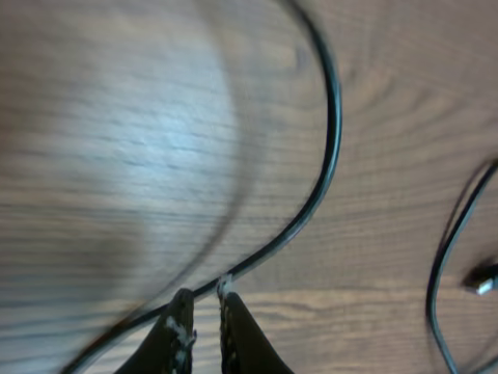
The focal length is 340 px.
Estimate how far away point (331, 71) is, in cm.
16.3
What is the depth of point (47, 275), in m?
0.126
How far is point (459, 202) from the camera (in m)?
0.223
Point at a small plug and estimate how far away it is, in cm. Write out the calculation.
Location: (491, 275)
Opposite edges: (489, 264), (497, 287)
Size in the image = √((497 - 489)² + (287 - 264)²) = 24 px
Actual size ≈ 1.9 cm
Distance from the camera = focal length · actual size / size in the image = 340 · 1.9 / 24 = 26.9 cm
